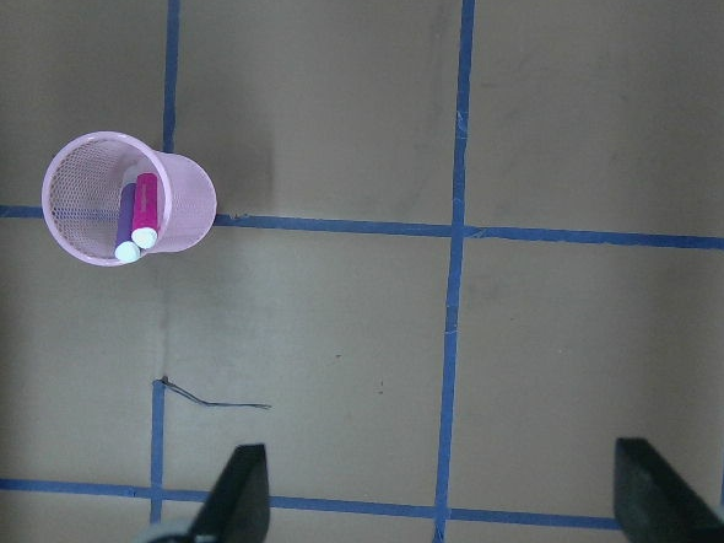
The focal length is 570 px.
Query: what move, relative to the hand itself, reaches the purple pen at (125, 213)
In cm, please. Tell me briefly.
Result: 20.1 cm left, 6.1 cm up and 24.2 cm forward from the fingertips.
